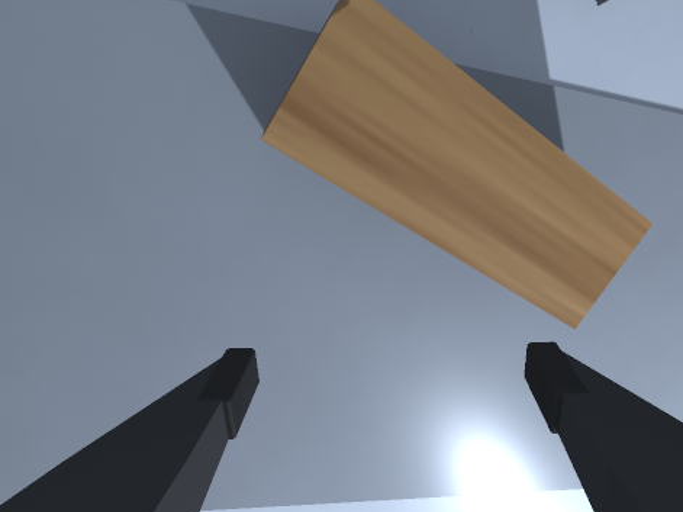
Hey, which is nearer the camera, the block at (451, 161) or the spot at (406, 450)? the block at (451, 161)
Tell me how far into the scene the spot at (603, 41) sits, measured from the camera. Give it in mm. 173 mm
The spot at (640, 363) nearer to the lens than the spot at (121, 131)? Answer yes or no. no
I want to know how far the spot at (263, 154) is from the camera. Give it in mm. 168 mm
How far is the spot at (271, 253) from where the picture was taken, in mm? 180 mm
